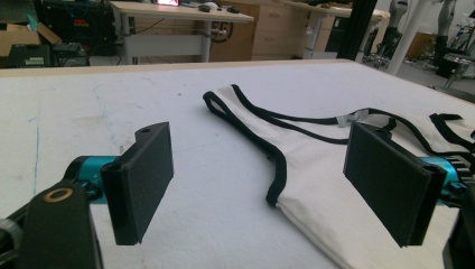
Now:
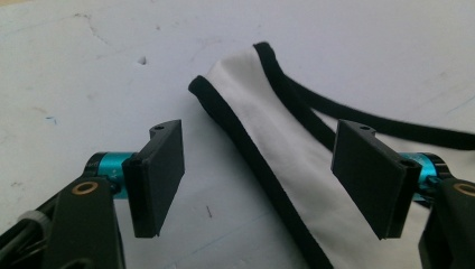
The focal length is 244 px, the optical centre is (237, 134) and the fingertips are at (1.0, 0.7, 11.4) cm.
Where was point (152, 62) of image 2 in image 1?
[182, 95]
